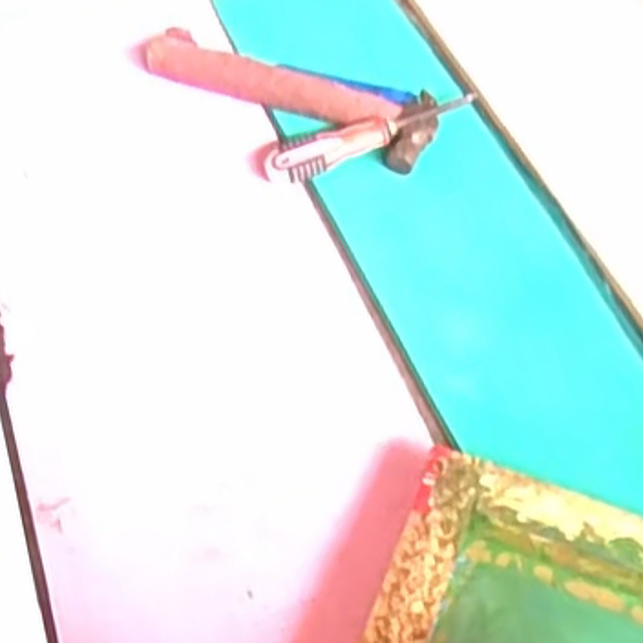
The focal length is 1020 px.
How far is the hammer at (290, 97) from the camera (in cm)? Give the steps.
Edge pixels: (154, 36), (428, 145)
Physical span across the line of sight ≈ 25.5 cm
Span in the image = √((428 - 154)² + (145 - 36)²) = 295 px
Depth = focal length × physical span / span in the image = 1020 × 25.5 / 295 = 88.2 cm
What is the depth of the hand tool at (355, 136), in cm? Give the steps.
Edge pixels: (264, 172), (474, 97)
Physical span across the line of sight ≈ 18.7 cm
Span in the image = √((474 - 264)² + (172 - 97)²) = 223 px
Depth = focal length × physical span / span in the image = 1020 × 18.7 / 223 = 85.5 cm
